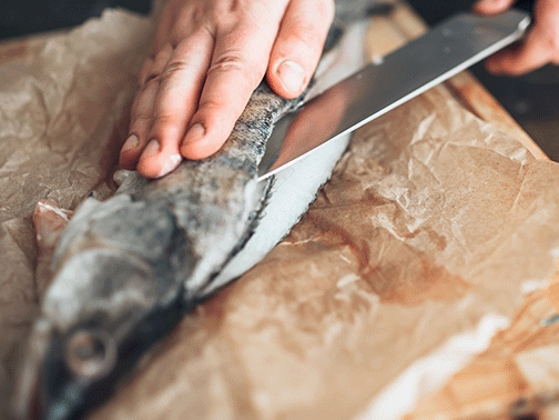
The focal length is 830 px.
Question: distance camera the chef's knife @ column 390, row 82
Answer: Close to 46.5 centimeters.

